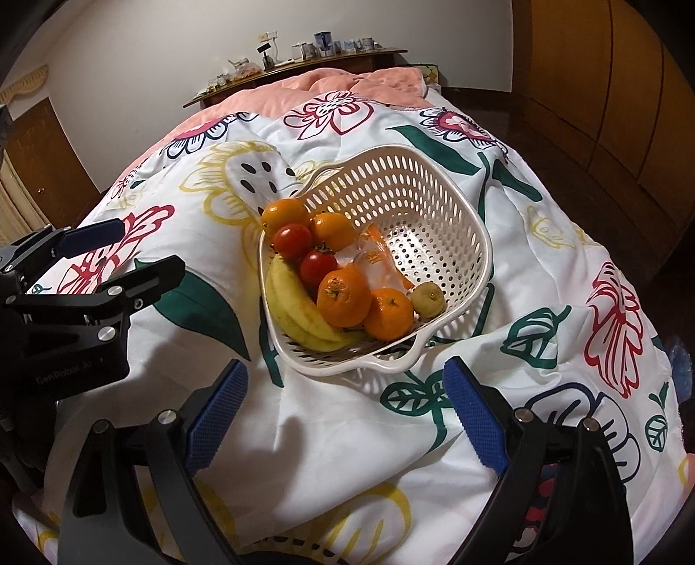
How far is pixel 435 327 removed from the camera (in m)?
0.140

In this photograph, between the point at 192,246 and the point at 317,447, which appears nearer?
the point at 317,447

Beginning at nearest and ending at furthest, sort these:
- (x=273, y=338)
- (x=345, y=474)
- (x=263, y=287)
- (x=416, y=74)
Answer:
(x=345, y=474)
(x=273, y=338)
(x=263, y=287)
(x=416, y=74)

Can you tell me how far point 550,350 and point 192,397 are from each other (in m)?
0.169

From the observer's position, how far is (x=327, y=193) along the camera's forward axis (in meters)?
0.239

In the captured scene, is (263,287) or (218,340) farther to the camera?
(263,287)

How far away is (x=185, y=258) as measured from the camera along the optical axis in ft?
0.520

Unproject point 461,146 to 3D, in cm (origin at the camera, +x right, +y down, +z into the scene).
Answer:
(17.9, -21.7, 34.4)

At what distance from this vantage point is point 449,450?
0.125 metres

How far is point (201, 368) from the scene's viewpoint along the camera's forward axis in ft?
0.400

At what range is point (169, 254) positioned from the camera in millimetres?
155

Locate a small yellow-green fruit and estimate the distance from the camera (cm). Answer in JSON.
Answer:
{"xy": [428, 300], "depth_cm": 19.4}

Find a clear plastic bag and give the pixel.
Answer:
(374,261)

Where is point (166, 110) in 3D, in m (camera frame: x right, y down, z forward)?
(-1.992, -1.960, 1.983)

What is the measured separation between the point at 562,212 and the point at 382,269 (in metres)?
0.339

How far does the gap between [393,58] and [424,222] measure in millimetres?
2745

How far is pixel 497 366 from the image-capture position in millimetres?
135

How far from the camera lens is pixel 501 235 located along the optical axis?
0.217 metres

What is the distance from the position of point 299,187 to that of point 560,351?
312 mm

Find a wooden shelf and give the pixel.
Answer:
(319,68)
